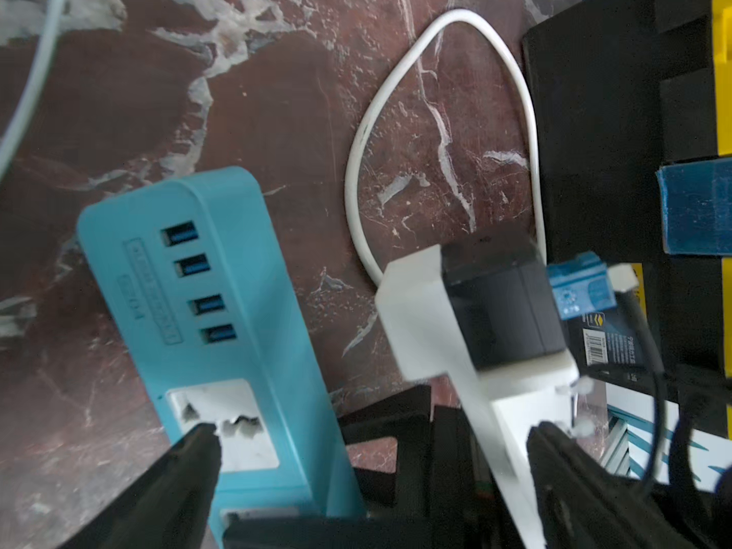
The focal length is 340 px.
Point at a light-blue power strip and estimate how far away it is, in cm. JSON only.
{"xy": [178, 241], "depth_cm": 9.7}
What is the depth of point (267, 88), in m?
0.17
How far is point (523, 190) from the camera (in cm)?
33.0
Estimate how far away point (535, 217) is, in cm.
34.3
